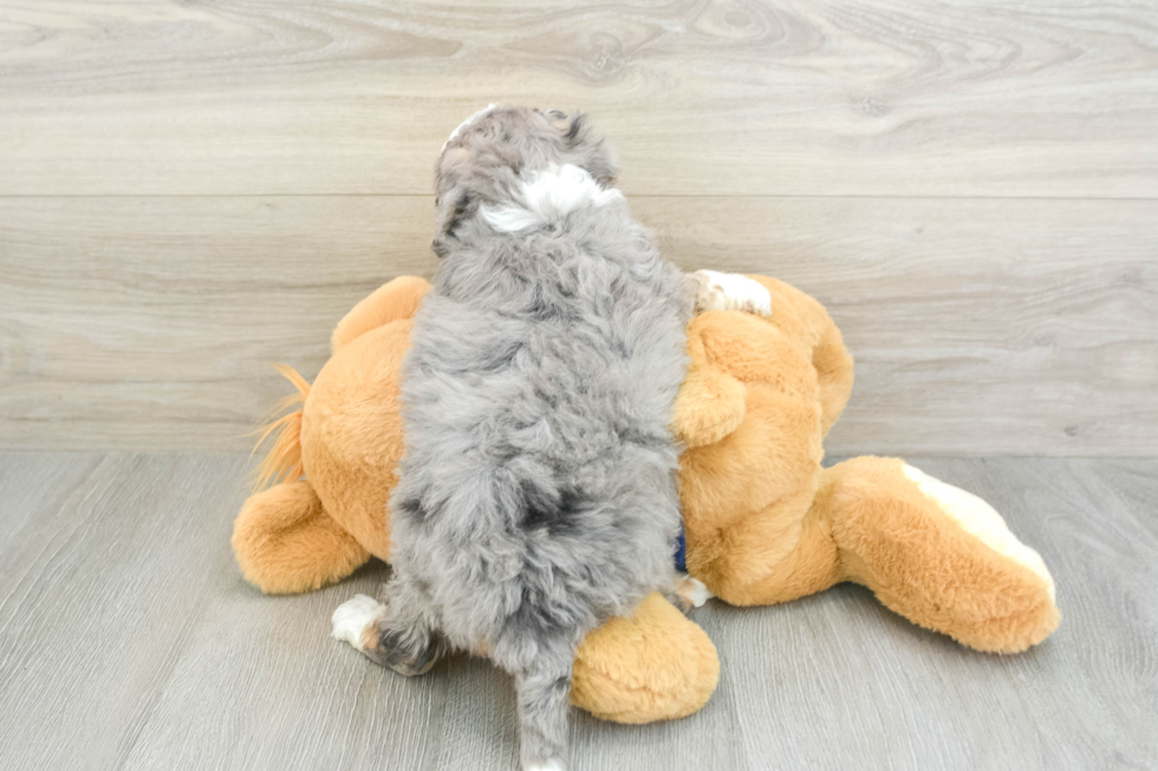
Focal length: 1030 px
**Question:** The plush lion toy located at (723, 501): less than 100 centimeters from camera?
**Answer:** Yes

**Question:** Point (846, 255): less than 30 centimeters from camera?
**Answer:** No

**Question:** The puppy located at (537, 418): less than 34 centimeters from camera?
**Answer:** No

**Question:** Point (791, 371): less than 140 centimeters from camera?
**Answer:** Yes

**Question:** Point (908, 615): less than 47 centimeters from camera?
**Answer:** No

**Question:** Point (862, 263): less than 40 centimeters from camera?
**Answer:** No

